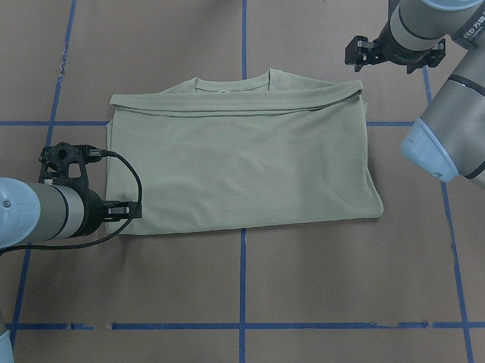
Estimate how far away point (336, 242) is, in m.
0.816
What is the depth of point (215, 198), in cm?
82.5
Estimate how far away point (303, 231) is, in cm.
82.0
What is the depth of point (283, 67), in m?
0.954
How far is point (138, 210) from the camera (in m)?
0.720
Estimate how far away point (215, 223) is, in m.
0.808
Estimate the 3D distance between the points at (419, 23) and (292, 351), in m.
0.554
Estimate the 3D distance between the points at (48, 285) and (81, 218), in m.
0.279
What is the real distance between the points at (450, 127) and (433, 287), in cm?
41.0
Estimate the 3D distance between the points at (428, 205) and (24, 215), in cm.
69.9
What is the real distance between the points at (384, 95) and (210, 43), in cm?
40.6
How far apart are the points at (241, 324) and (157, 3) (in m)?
0.747
